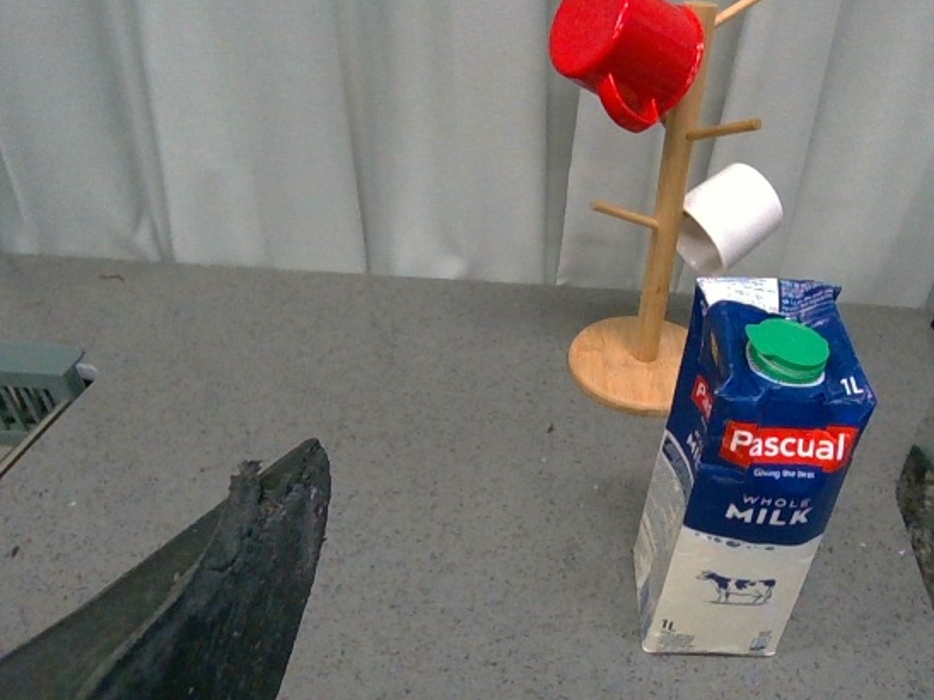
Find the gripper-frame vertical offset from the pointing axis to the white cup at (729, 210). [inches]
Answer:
Down 4.1 in
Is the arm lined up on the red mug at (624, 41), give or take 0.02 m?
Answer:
No
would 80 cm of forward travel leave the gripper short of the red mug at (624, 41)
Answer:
No
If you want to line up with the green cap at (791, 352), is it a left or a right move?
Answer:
Right
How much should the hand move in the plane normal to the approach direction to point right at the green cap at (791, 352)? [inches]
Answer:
Right 3.5 in, down 2.9 in
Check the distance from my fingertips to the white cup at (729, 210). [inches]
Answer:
17.4 in
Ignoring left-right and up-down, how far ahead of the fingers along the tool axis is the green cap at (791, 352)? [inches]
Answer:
6.1 in
